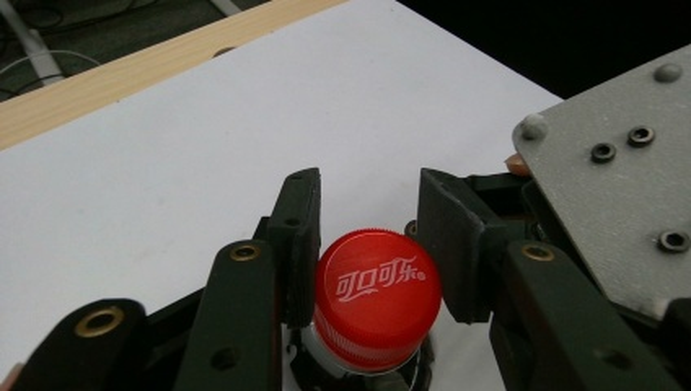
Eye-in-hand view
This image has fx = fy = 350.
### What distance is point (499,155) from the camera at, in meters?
Approx. 0.361 m.

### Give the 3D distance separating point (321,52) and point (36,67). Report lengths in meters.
Approx. 1.264 m.

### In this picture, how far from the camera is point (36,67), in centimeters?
Approx. 116.7 cm.

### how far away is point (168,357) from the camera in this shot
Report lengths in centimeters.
Approx. 6.8 cm.

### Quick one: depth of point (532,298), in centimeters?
Approx. 6.3 cm.

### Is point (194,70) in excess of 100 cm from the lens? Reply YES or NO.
NO.

